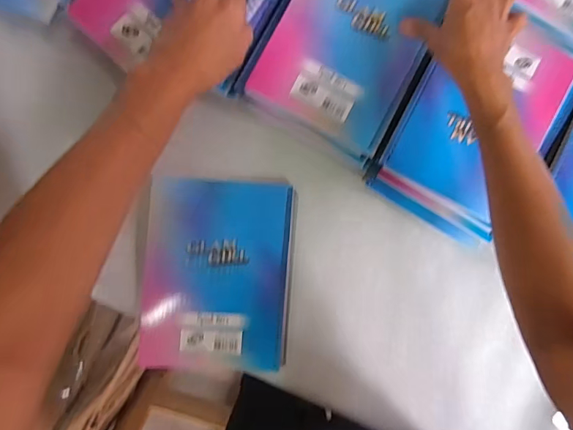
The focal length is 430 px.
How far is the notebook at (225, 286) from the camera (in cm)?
45.3
